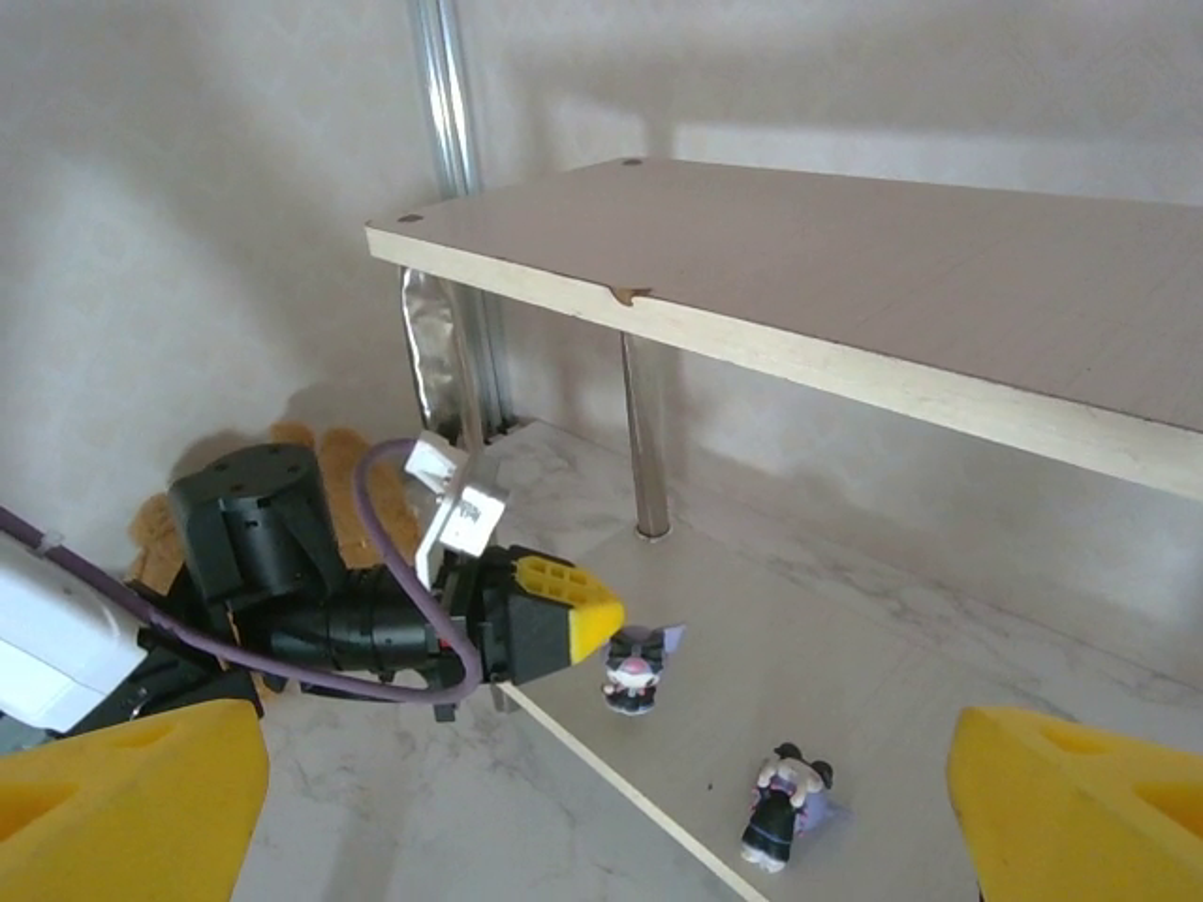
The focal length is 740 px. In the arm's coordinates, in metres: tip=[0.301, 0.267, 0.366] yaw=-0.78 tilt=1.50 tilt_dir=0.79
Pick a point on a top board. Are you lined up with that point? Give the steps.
Top board: pixel (1025, 320)
Spot straight below the gripper: (606, 754)
Offset right in the picture ≈ 0.116 m
Offset up in the picture ≈ 0.133 m
Picture right, in the arm's axes = (cos(yaw), sin(yaw)) = (cos(-0.78), sin(-0.78)) = (0.711, -0.703)
Picture up, in the arm's axes = (-sin(yaw), cos(yaw)) = (0.703, 0.711)
Move = offset right × picture right + offset up × picture up = 0.116 × (0.711, -0.703) + 0.133 × (0.703, 0.711) = (0.176, 0.013) m
Goal = tip + move = (0.301, 0.267) + (0.176, 0.013) = (0.477, 0.280) m
Distance to move = √(0.176² + 0.013²) = 0.176 m
Lined up (within 0.02 m)? 0.176 ≥ 0.02, so no
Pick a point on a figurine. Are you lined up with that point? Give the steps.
Figurine: pixel (792, 807)
Spot straight below the gripper: (606, 754)
Offset right in the picture ≈ 0.074 m
Offset up in the picture ≈ 0.167 m (as if seen from straight overhead; perspective puts the point's pixel below the landing spot)
Picture right, in the arm's axes = (cos(yaw), sin(yaw)) = (cos(-0.78), sin(-0.78)) = (0.711, -0.703)
Picture up, in the arm's axes = (-sin(yaw), cos(yaw)) = (0.703, 0.711)
Move = offset right × picture right + offset up × picture up = 0.074 × (0.711, -0.703) + 0.167 × (0.703, 0.711) = (0.170, 0.067) m
Goal = tip + move = (0.301, 0.267) + (0.170, 0.067) = (0.471, 0.334) m
Distance to move = √(0.170² + 0.067²) = 0.183 m
Lined up (within 0.02 m)? 0.183 ≥ 0.02, so no
